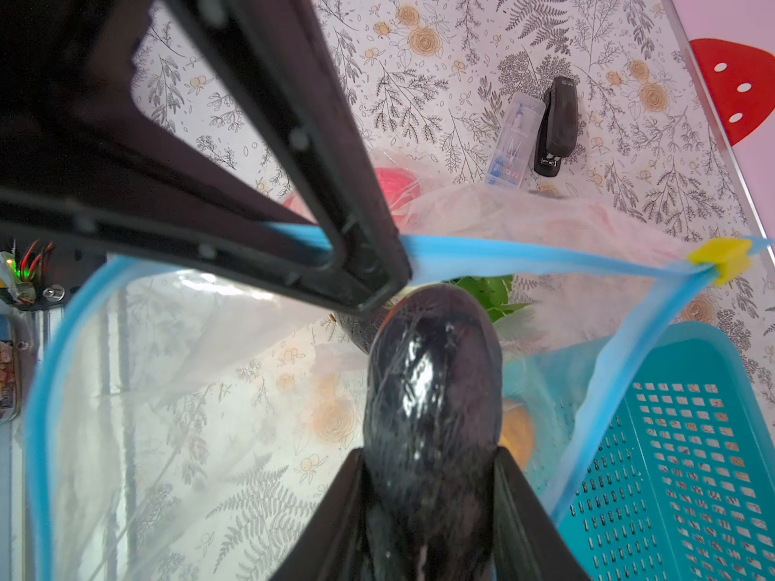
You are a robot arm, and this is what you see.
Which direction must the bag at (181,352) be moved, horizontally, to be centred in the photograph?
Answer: right
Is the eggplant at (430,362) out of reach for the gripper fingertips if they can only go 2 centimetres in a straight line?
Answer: yep
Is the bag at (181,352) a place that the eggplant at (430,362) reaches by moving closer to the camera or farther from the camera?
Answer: farther
